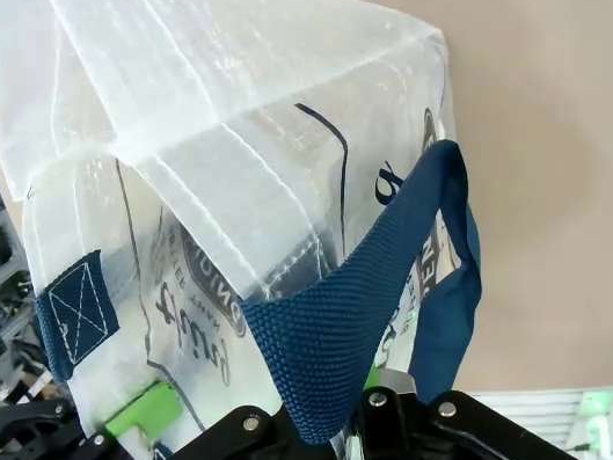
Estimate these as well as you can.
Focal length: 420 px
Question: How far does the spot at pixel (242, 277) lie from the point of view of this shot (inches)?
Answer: 3.4 in

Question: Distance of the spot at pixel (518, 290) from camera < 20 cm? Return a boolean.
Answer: false

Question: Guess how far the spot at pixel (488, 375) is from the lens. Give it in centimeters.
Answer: 44.3 cm

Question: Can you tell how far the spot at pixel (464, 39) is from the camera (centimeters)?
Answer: 29.8 cm

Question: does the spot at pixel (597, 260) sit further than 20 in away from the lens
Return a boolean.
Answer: false

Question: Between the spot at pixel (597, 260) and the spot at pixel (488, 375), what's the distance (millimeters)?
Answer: 188 mm

